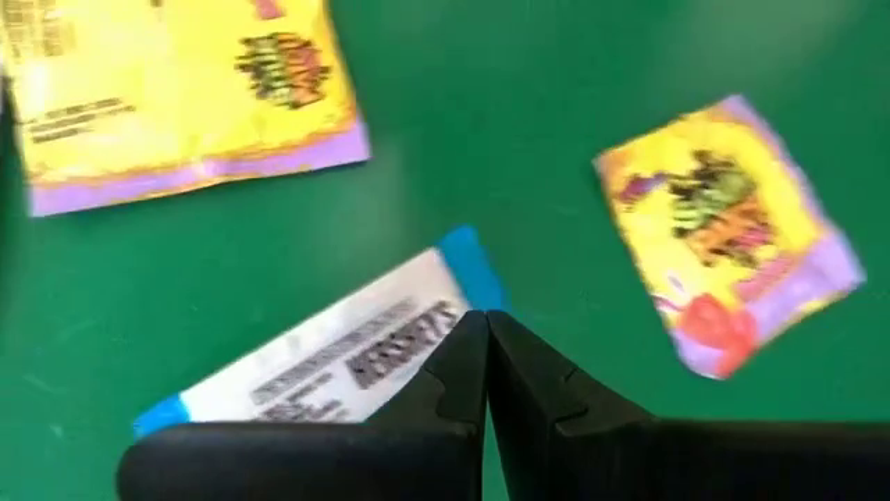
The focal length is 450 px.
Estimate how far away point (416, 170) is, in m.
0.139
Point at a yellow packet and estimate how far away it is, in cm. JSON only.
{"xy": [168, 109], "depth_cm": 11.9}
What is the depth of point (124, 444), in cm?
10.7
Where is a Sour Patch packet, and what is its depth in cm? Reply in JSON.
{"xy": [746, 259], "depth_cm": 15.0}
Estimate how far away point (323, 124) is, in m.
0.131
